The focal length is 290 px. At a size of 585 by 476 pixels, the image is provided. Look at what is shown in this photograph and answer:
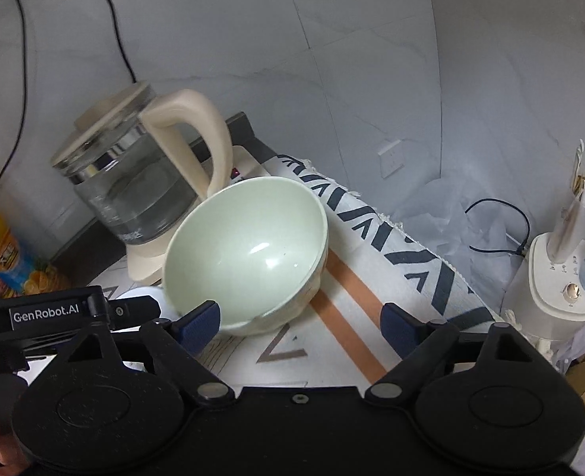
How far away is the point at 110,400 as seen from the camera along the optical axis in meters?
0.046

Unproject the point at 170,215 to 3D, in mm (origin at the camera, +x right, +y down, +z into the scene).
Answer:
(-140, -26, 318)

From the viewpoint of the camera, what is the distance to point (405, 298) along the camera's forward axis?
238 mm

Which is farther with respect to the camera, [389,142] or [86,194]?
[389,142]

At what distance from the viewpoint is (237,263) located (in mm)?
316

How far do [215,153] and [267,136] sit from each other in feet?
0.907

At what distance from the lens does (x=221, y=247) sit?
30.7cm

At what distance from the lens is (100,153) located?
0.242 m

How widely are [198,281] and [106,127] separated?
0.592 feet

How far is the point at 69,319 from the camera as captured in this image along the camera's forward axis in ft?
0.347

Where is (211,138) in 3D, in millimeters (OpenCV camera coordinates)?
(-82, -99, 277)

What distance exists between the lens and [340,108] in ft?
1.937

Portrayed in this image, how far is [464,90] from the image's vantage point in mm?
631

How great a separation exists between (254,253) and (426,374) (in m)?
0.267

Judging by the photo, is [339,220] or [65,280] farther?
[65,280]

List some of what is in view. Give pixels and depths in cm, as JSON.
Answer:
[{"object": "white patterned mat", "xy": [371, 227], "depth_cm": 29.6}]

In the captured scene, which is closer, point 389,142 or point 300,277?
point 300,277

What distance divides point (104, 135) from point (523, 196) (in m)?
0.940
